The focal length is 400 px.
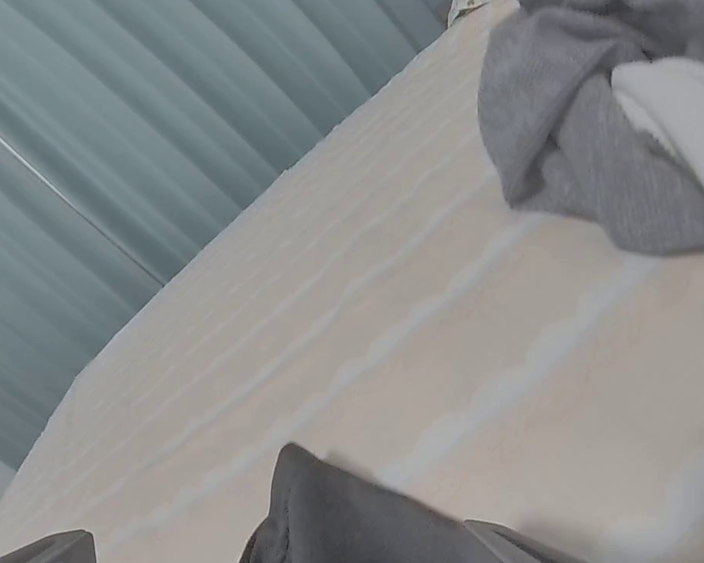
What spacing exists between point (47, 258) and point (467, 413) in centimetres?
161.0

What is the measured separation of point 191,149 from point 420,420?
1280 millimetres

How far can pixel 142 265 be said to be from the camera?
1328 millimetres

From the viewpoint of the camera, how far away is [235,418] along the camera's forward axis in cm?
26.9

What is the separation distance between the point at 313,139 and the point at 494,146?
1141mm

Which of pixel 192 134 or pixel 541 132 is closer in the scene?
pixel 541 132

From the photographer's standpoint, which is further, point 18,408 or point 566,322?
point 18,408

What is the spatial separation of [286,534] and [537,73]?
247 mm

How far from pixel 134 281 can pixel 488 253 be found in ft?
4.680

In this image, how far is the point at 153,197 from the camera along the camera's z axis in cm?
124.7

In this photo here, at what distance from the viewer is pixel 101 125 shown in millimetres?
1115

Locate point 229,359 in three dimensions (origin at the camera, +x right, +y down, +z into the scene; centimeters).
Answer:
(-11.4, 7.3, 35.7)

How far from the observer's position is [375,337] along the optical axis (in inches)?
9.37

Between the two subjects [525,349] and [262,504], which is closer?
[525,349]

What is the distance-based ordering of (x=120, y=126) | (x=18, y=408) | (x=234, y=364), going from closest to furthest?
(x=234, y=364) → (x=120, y=126) → (x=18, y=408)

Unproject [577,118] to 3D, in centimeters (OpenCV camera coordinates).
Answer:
(11.2, -8.0, 18.5)

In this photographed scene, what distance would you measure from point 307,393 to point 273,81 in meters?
1.211

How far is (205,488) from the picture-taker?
0.738 ft

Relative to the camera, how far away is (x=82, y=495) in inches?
13.74

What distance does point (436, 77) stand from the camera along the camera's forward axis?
64.3 cm

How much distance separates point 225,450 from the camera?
0.246 metres

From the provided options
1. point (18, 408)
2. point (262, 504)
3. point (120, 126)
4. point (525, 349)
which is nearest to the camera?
point (525, 349)

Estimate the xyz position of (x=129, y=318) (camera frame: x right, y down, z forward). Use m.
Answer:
(-0.864, 0.131, 1.398)
